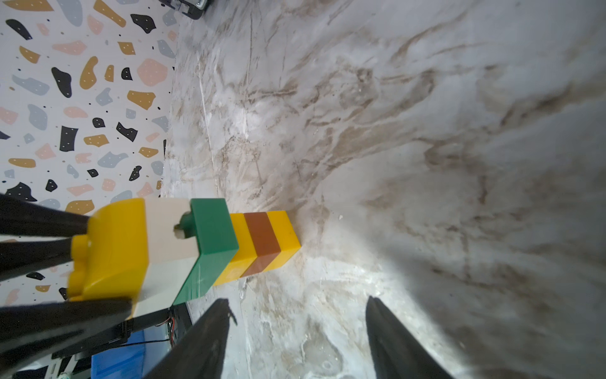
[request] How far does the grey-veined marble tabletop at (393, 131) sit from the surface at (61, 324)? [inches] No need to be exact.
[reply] 6
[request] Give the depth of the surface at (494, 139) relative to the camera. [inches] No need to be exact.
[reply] 3
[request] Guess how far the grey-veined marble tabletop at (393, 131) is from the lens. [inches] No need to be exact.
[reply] 4
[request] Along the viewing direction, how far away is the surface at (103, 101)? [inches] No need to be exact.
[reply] 19
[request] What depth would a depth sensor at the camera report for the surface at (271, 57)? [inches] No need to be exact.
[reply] 8
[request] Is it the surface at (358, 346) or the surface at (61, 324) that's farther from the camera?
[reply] surface at (358, 346)
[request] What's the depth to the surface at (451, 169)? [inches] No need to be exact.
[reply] 4
